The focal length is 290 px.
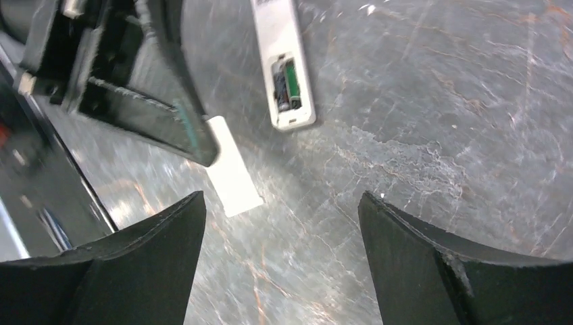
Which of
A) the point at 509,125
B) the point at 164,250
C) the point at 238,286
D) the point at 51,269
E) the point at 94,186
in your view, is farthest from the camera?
the point at 94,186

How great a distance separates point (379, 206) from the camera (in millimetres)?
118

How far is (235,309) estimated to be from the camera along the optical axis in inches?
10.35

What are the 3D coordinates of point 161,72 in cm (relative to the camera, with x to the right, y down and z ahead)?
(-7.2, -5.3, 16.9)

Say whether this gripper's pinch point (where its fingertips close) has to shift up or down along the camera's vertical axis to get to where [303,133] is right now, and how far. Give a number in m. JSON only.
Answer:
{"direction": "up", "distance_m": 0.043}

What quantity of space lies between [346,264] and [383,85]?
0.492 feet

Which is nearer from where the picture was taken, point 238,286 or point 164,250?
point 164,250

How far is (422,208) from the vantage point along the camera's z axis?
0.224 metres

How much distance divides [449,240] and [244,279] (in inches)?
8.42

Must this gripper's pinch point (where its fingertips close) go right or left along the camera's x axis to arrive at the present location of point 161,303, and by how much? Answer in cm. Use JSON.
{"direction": "left", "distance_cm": 3.9}

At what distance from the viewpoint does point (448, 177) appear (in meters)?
0.220

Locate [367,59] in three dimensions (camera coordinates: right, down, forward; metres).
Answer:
(0.070, -0.088, 0.248)

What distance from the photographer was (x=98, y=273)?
0.207 feet

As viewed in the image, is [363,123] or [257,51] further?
[257,51]

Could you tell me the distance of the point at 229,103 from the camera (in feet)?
0.939

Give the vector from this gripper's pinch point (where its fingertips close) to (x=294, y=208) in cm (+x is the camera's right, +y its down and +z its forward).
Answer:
(1.0, 2.3, 10.6)

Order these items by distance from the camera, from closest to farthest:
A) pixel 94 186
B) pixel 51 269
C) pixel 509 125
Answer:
pixel 51 269, pixel 509 125, pixel 94 186

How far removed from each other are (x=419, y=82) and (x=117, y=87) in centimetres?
21.6

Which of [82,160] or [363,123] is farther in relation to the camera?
[82,160]

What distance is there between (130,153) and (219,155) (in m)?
0.187

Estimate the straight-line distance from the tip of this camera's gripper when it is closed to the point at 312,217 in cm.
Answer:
10.7

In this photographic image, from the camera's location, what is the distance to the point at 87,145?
34.1 centimetres

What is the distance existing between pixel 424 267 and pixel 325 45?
0.740ft

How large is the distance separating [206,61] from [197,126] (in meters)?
0.153

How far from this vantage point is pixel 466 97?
22.2 cm

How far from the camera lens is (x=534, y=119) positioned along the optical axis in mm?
207

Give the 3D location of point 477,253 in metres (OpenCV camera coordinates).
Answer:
(0.048, 0.022, 0.072)
